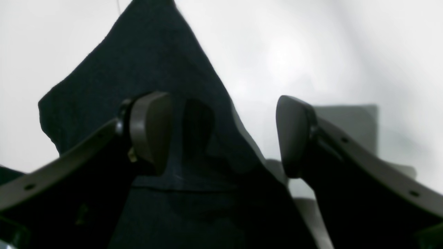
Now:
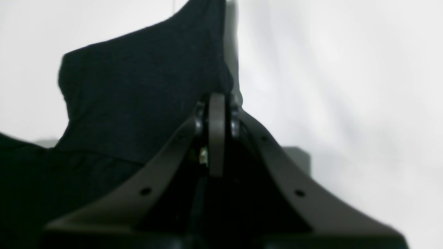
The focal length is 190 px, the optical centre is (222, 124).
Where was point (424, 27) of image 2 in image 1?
out of view
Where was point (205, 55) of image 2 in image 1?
[155, 78]
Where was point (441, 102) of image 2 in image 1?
[429, 81]
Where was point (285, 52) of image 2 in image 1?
[236, 54]
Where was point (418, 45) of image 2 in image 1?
[391, 12]
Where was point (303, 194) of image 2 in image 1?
on the gripper
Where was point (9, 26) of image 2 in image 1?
[6, 80]
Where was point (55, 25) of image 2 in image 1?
[37, 71]
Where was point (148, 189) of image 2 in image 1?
on the gripper
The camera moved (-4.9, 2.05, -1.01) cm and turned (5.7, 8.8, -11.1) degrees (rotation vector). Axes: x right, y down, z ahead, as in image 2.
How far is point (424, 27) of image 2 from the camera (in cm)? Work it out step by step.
Match in image 1: out of view, so can't triangulate
Estimated depth ≈ 12.0 cm
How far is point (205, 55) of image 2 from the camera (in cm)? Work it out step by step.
Match in image 1: (155, 78)
Lens distortion: small
Without the rotation = (155, 78) rotated by (-5.7, -8.8, 11.1) degrees = (131, 80)
Shift in x = 131 - 205 = -74 px
Pixels from centre = 131 - 222 = -91 px
Depth = (focal length · move right - pixels from centre · move ahead) / shift = (190 · (-4.9) - (-91) · (-1.01)) / (-74) = (-931 - 91.91) / (-74) = -1022.91 / (-74) = 13.8 cm
